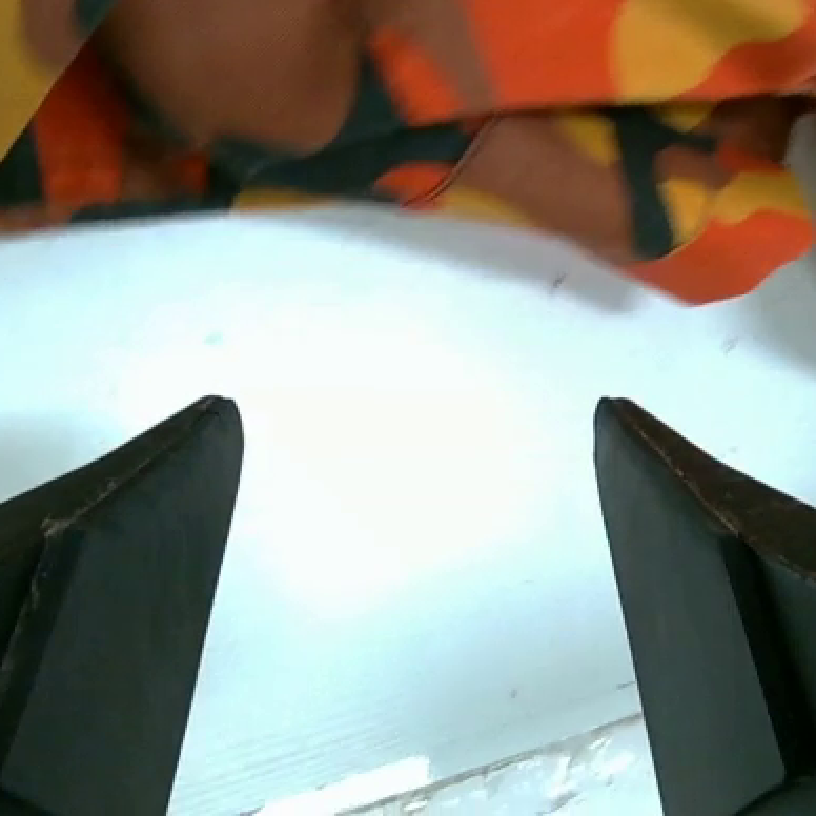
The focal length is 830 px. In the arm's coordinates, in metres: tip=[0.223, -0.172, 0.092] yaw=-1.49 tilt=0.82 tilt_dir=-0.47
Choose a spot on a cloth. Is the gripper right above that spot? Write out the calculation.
Cloth: pixel (547, 17)
Spot straight below the gripper: (275, 325)
Offset right in the image ≈ 0.047 m
Offset up in the image ≈ 0.074 m
Image right, in the arm's axes = (cos(yaw), sin(yaw)) = (cos(-1.49), sin(-1.49)) = (0.081, -0.997)
Image up, in the arm's axes = (-sin(yaw), cos(yaw)) = (0.997, 0.081)
Move = offset right × image right + offset up × image up = 0.047 × (0.081, -0.997) + 0.074 × (0.997, 0.081) = (0.078, -0.041) m
Target = tip + move = (0.223, -0.172) + (0.078, -0.041) = (0.301, -0.213) m
Distance to move = √(0.078² + (-0.041)²) = 0.088 m
Lined up (within 0.02 m)? 0.088 ≥ 0.02, so no
